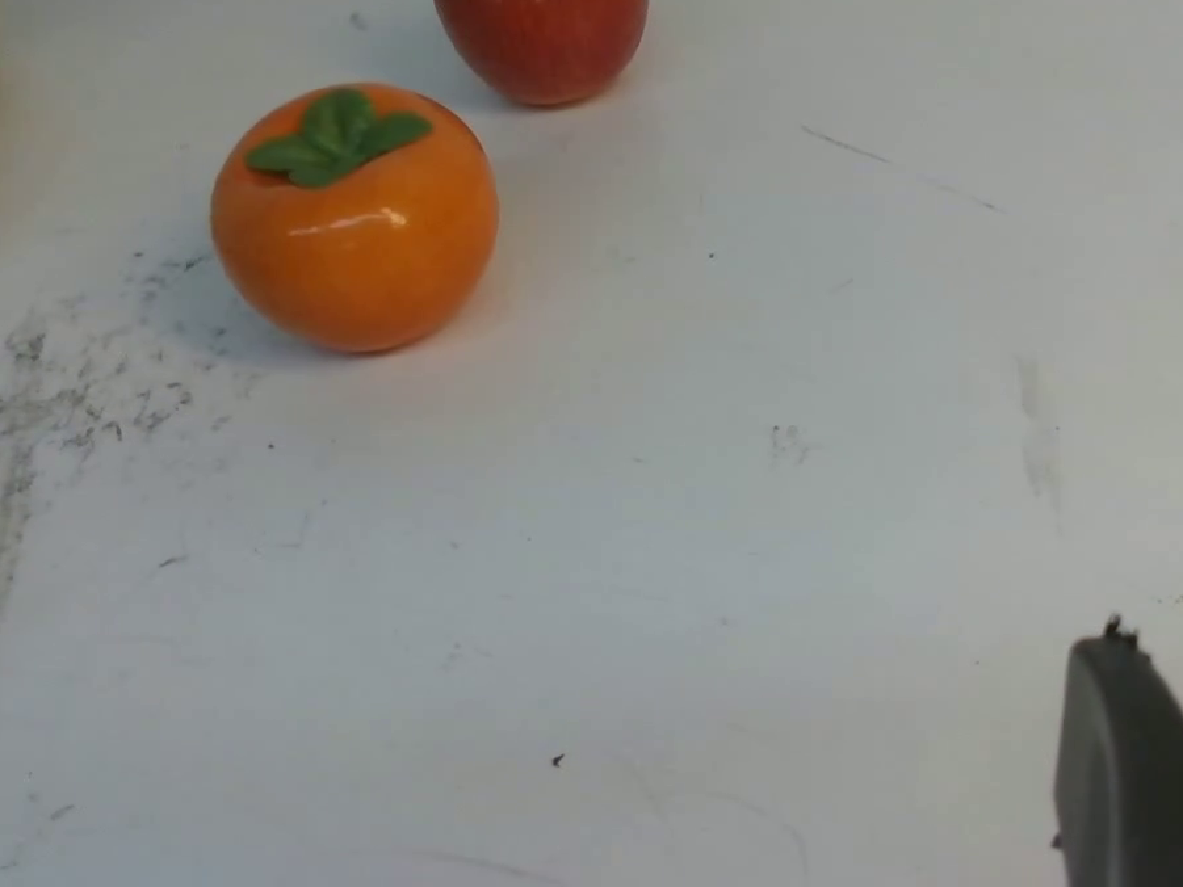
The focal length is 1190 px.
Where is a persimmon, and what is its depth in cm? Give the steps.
Position in the image: (353, 217)
Edges: (233, 152), (482, 276)
Apparent span = √((482 − 233)² + (276 − 152)²) = 278 px
True span ≈ 8.0 cm
Depth = focal length × true span ÷ apparent span = 1190 × 8.0 ÷ 278 = 34.2 cm
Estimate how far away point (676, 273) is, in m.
0.383
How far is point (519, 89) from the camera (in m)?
0.456
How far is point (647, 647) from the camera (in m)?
0.276
